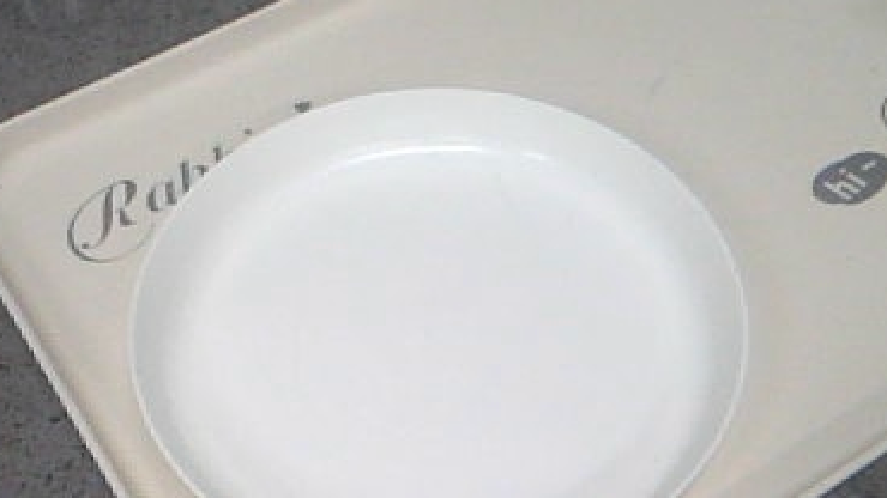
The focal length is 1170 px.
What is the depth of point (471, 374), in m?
0.357
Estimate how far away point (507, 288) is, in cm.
37.5
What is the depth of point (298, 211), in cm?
39.7
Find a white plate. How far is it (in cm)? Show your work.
Pixel: (437, 324)
Opposite edges: (130, 337), (744, 337)
Size in the image = 744 − 130 = 614 px
Real size ≈ 18.2 cm
Distance from the camera = focal length × real size / size in the image = 1170 × 18.2 / 614 = 34.7 cm
